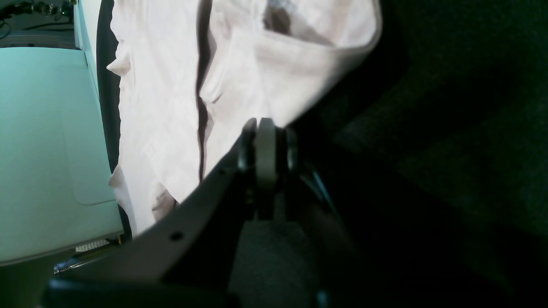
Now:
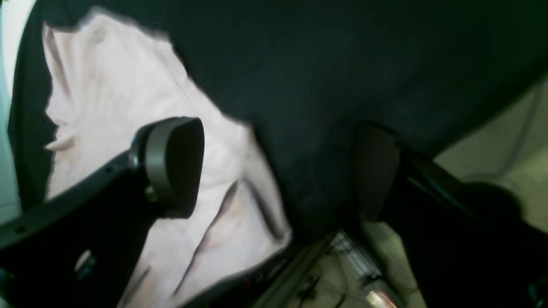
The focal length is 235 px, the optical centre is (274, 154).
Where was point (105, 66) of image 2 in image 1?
[167, 73]
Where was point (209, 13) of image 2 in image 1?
out of view
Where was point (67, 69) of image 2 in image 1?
[137, 77]
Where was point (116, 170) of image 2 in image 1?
on the gripper
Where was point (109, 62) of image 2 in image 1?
[170, 66]
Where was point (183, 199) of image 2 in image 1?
on the gripper
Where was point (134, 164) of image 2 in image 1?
on the gripper
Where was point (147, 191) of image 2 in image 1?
on the gripper
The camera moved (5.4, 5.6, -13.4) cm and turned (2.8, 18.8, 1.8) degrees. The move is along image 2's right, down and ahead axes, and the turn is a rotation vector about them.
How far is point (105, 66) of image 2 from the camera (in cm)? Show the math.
In image 1: (167, 73)
Lens distortion: small
With the camera's turn undone = (167, 73) rotated by (-2.8, -18.8, -1.8) degrees = (53, 73)
Disparity in x = 53 - 105 = -52 px
Pixels from centre = 53 - 274 = -221 px
Depth = (focal length · move right - pixels from centre · move ahead) / disparity = (235 · 5.4 - (-221) · (-13.4)) / (-52) = (1269 - 2961.4) / (-52) = -1692.4 / (-52) = 32.5 cm
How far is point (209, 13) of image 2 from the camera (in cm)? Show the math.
In image 1: out of view, so can't triangulate
Estimated depth ≈ 22.9 cm
